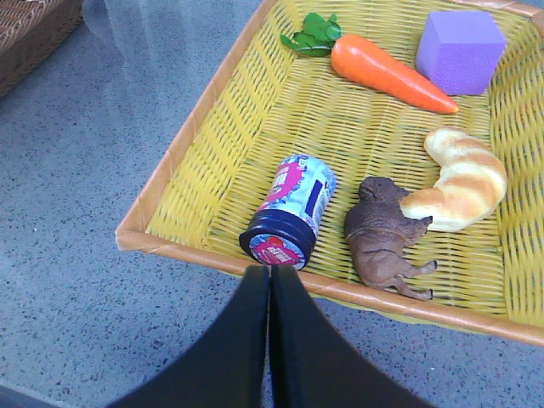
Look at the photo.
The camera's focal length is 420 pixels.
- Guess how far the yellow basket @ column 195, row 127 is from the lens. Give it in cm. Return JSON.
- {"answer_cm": 30.8}
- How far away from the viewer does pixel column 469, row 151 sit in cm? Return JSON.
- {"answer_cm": 33.2}
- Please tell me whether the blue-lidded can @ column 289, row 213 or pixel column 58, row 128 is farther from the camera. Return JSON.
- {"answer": "pixel column 58, row 128"}
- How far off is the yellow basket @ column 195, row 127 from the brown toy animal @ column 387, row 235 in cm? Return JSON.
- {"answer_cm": 15.8}
